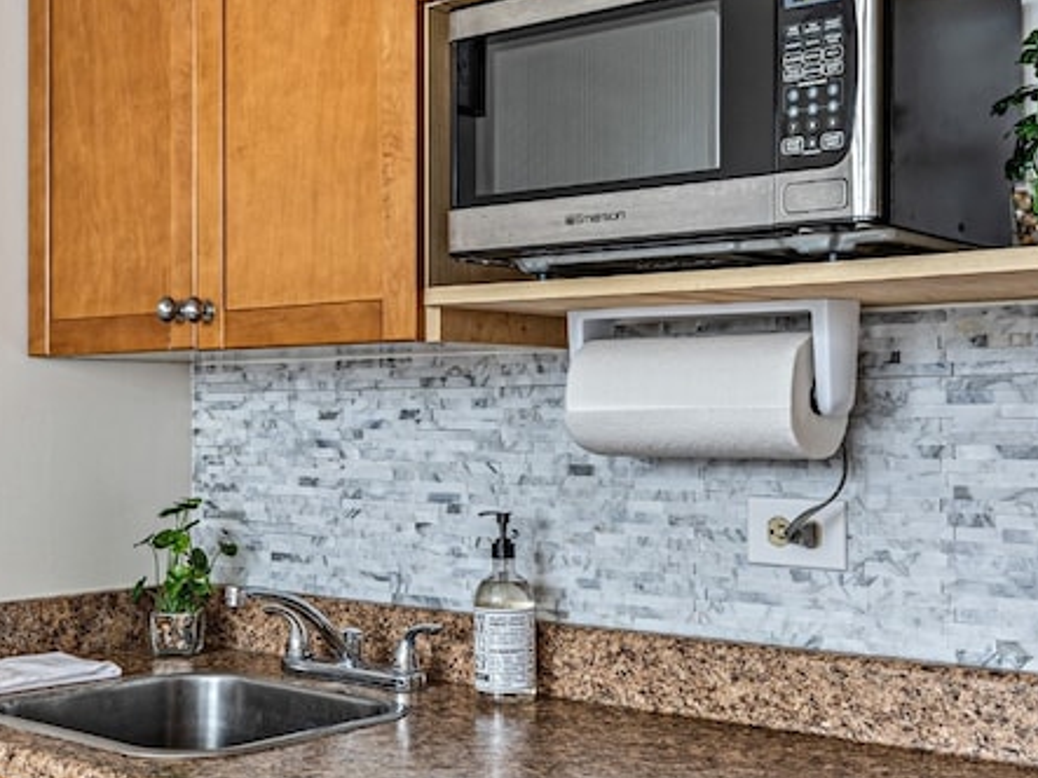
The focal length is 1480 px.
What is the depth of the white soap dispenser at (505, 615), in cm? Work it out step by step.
Opposite edges: (505, 511), (505, 698)
Physical size ≈ 24.5 cm
Size in the image = 698 - 511 = 187 px
Depth = focal length × physical size / size in the image = 1480 × 24.5 / 187 = 193.9 cm
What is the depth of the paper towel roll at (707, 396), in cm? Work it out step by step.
Opposite edges: (564, 405), (850, 405)
Physical size ≈ 33.3 cm
Size in the image = 850 - 564 = 286 px
Depth = focal length × physical size / size in the image = 1480 × 33.3 / 286 = 172.3 cm
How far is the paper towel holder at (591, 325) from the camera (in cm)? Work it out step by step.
Opposite edges: (572, 353), (858, 353)
Physical size ≈ 32.1 cm
Size in the image = 858 - 572 = 286 px
Depth = focal length × physical size / size in the image = 1480 × 32.1 / 286 = 166.1 cm
